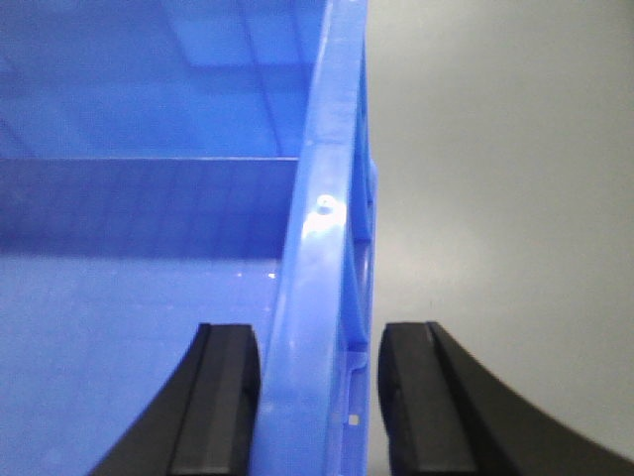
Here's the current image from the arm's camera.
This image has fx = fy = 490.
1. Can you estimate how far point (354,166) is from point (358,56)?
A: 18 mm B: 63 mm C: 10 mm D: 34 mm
D
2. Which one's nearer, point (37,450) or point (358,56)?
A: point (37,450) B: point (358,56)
B
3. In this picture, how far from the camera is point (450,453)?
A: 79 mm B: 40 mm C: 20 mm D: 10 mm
A
